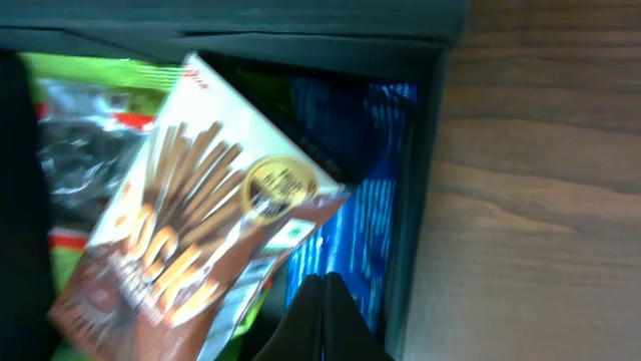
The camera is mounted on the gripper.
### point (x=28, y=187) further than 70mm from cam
Yes.

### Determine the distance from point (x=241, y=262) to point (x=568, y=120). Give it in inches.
6.0in.

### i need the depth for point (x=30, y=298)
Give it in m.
0.175m.

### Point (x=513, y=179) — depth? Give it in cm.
15.3cm.

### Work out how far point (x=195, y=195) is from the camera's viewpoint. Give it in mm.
113mm.

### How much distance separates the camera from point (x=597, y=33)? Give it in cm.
13.5cm.

